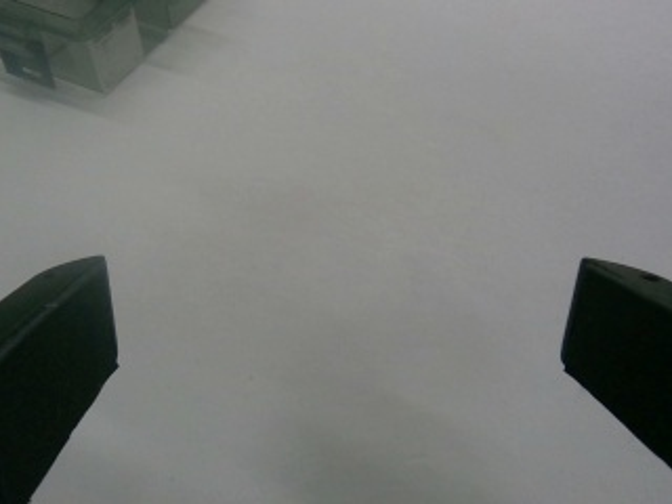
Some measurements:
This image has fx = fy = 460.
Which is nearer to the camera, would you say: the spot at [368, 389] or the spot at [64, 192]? the spot at [368, 389]
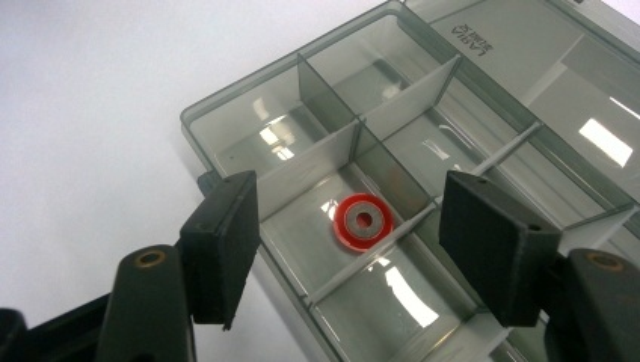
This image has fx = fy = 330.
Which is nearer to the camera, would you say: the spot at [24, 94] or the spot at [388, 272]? the spot at [388, 272]
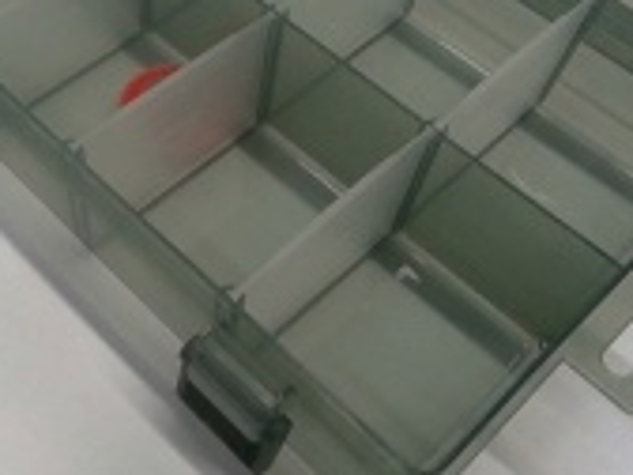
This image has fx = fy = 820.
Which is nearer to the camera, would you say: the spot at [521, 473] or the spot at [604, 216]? the spot at [521, 473]
